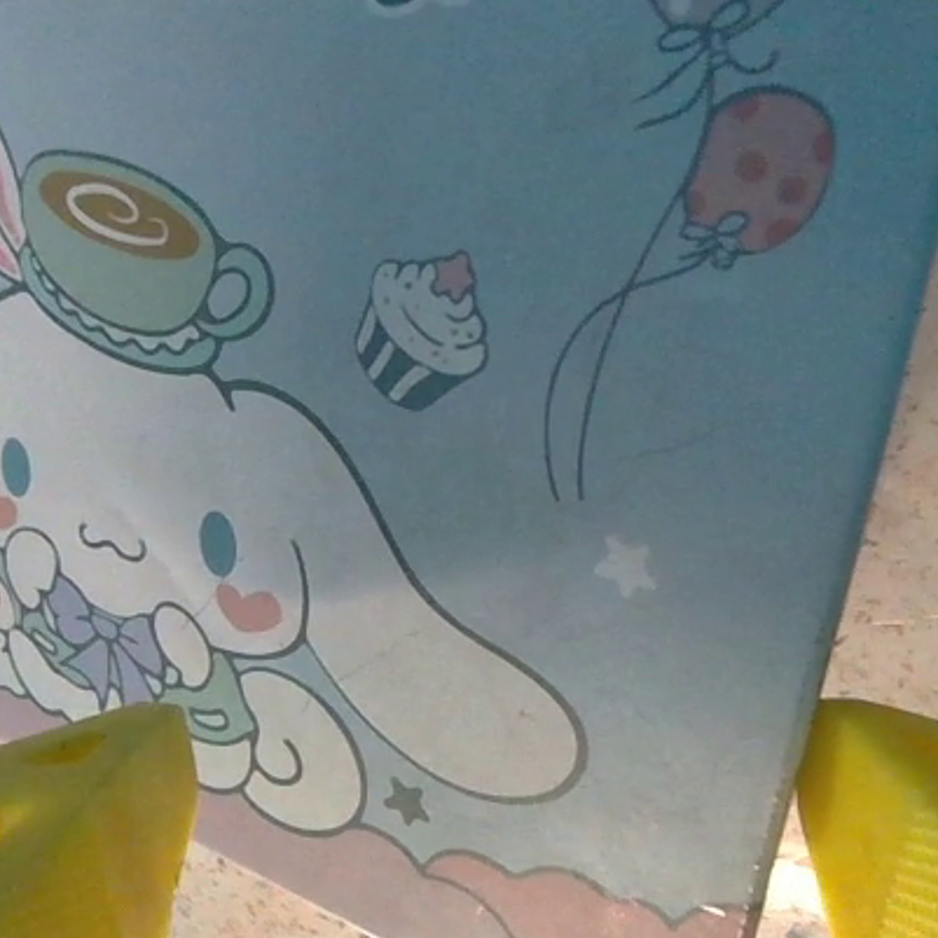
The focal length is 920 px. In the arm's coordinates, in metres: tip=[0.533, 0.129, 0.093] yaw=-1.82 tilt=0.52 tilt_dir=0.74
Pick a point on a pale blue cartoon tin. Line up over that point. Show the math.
Pale blue cartoon tin: at (326, 286)
Where the gripper would land: (506, 730)
Gap right in the picture ≈ -0.019 m
Gap up in the picture ≈ 0.047 m
Picture right, in the arm's axes = (cos(yaw), sin(yaw)) = (cos(-1.82), sin(-1.82)) = (-0.247, -0.969)
Picture up, in the arm's axes = (-sin(yaw), cos(yaw)) = (0.969, -0.247)
Move = gap right × picture right + gap up × picture up = -0.019 × (-0.247, -0.969) + 0.047 × (0.969, -0.247) = (0.050, 0.007) m
New position = tip + move = (0.533, 0.129) + (0.050, 0.007) = (0.583, 0.136) m
Length of the move = √(0.050² + 0.007²) = 0.050 m
Already lined up (within 0.02 m)? 0.050 ≥ 0.02, so no
